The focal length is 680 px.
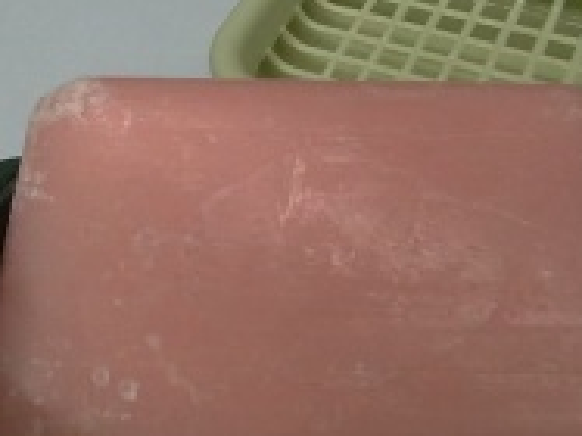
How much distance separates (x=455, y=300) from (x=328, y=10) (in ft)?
0.476

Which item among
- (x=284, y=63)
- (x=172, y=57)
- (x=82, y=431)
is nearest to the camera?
(x=82, y=431)

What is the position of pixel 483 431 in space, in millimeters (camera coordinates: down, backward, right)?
(20, -65, 18)

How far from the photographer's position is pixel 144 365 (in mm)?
66

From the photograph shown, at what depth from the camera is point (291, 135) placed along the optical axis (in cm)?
7.7

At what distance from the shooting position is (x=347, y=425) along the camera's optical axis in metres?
0.065

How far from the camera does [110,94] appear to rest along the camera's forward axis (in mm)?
79

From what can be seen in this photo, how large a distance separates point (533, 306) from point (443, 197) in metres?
0.014

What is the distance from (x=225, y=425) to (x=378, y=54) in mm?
140

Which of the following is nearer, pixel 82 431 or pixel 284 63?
pixel 82 431

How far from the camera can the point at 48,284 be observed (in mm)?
70

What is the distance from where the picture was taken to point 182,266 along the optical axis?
0.231 feet

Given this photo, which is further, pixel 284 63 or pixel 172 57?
pixel 172 57

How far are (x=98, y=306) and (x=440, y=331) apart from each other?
0.034m

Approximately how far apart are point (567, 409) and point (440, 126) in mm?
32

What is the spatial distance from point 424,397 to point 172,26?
18.7 cm

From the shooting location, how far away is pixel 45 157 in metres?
0.076

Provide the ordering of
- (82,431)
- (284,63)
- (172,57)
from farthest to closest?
(172,57)
(284,63)
(82,431)

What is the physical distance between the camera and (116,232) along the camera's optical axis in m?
0.072

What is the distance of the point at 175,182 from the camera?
0.244 feet

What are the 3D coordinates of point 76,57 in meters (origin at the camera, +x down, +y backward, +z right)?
(-0.055, -0.224, -0.073)

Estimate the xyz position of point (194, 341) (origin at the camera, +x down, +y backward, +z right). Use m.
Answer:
(0.012, -0.067, -0.010)

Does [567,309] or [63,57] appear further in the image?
[63,57]
